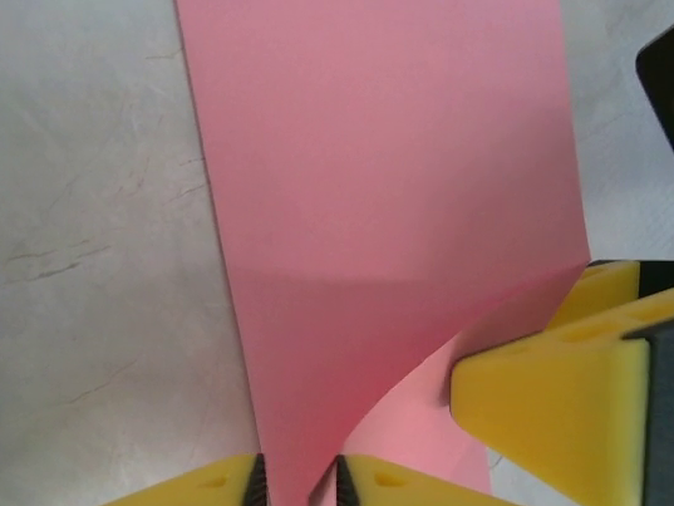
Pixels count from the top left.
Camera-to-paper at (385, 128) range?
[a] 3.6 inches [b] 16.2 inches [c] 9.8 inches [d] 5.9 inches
d

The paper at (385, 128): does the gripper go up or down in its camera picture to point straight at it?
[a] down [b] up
b

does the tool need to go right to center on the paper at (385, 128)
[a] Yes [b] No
a

